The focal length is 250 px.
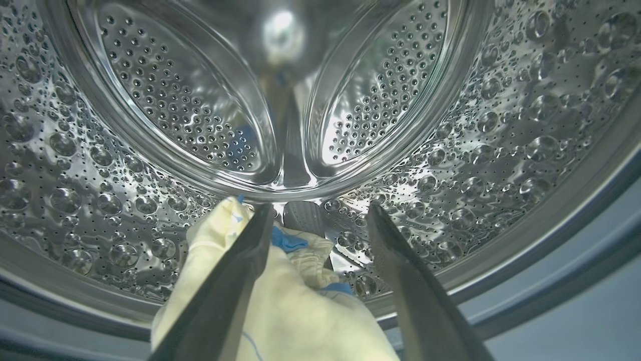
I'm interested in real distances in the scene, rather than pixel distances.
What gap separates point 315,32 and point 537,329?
35.0cm

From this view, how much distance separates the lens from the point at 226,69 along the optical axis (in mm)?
318

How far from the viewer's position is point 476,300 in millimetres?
129

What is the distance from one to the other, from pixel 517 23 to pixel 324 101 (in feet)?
0.740

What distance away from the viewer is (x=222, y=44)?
0.302 meters

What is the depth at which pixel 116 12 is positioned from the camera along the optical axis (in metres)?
0.257

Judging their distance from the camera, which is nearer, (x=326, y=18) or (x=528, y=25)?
(x=528, y=25)

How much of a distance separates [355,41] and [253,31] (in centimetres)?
13.1

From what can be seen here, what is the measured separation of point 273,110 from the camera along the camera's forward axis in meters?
0.352

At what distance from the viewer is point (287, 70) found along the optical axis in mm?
329

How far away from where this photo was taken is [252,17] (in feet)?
0.951

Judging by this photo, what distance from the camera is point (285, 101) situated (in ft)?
1.143

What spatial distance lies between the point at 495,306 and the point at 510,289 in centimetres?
1.2

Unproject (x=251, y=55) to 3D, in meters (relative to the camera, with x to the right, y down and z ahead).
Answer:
(-0.090, -0.177, 0.314)

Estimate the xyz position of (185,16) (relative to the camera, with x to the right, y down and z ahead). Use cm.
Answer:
(-15.8, -20.4, 27.7)
